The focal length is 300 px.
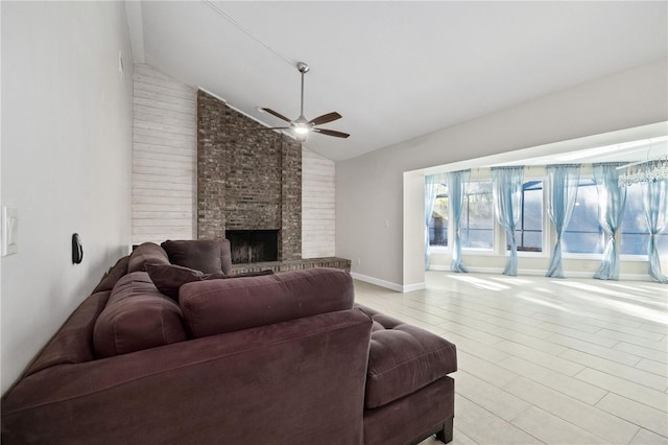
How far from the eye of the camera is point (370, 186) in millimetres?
5969

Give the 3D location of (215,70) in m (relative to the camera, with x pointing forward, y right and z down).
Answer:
(4.66, -1.86, -2.38)

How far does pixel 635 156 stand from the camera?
5816 mm

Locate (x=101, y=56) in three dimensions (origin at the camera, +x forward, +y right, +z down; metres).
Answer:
(2.21, -1.73, -1.23)

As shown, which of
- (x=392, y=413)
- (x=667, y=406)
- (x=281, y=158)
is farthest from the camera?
(x=281, y=158)

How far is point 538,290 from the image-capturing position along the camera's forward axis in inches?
209

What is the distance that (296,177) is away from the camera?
6.44 metres

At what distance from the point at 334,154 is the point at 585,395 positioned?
17.9ft

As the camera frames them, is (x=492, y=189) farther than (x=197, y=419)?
Yes

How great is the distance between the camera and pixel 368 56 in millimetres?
3367

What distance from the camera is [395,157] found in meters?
5.34

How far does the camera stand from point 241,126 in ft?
19.4

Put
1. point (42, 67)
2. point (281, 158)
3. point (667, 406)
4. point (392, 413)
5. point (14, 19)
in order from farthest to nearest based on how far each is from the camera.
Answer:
point (281, 158) > point (667, 406) > point (392, 413) > point (42, 67) > point (14, 19)

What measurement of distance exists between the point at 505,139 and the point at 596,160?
424 cm

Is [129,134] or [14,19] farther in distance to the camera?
[129,134]

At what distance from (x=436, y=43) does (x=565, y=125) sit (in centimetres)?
161

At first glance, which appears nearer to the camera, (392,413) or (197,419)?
(197,419)

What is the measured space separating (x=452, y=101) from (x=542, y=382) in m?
3.14

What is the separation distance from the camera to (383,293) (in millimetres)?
5172

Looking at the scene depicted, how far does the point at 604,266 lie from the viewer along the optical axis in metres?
6.34

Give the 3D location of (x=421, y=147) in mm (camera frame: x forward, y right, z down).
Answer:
(4820, 1412, -1209)

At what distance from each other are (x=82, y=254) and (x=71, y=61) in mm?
992

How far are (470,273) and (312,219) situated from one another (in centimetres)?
402
